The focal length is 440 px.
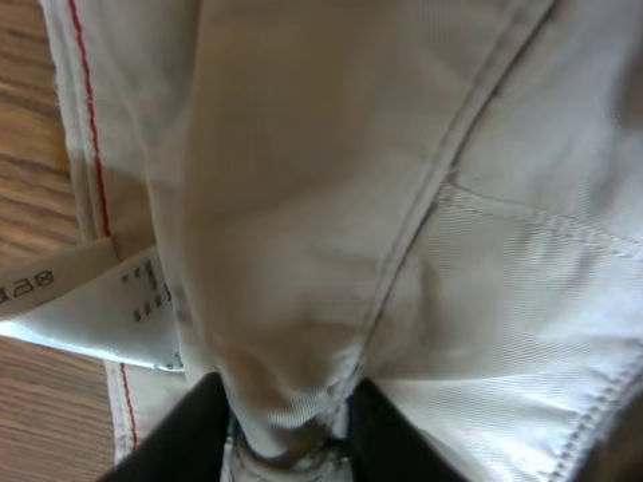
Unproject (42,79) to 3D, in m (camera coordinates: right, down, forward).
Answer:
(-0.055, -0.032, 0.081)

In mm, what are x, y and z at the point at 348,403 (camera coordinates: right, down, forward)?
(5, 33, 87)

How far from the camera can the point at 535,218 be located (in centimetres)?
9.5

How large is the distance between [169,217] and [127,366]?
49 millimetres

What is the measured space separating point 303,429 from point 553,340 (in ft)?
0.215

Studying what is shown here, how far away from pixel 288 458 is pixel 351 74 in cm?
7.5

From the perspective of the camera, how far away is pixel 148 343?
90 mm

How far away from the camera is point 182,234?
0.090 m

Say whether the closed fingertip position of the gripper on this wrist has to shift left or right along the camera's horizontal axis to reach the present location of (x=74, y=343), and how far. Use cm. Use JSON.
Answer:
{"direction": "left", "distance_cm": 3.9}

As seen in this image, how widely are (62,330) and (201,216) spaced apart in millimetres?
33

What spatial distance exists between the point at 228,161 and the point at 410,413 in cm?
8.1

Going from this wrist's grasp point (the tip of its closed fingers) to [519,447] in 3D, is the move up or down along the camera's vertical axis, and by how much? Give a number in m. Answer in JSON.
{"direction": "down", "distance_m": 0.024}

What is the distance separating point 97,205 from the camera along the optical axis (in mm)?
91

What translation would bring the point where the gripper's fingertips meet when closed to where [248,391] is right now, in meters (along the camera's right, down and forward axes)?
(-0.007, -0.005, -0.012)

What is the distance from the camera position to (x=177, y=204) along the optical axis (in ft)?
0.292

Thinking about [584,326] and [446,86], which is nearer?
[446,86]

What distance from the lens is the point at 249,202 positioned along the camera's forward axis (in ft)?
0.291

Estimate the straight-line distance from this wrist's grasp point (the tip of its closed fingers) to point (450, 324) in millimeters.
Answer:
41

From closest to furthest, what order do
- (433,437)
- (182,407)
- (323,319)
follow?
(182,407) < (323,319) < (433,437)

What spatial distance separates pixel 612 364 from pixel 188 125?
116mm

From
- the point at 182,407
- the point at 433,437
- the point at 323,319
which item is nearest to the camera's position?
the point at 182,407

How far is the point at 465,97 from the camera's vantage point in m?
0.084

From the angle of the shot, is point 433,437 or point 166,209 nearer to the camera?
point 166,209

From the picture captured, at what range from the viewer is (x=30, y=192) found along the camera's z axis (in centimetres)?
9.2

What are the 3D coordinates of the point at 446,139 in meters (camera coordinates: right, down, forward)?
(0.024, -0.020, 0.087)

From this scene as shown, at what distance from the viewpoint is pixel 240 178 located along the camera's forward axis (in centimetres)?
8.7
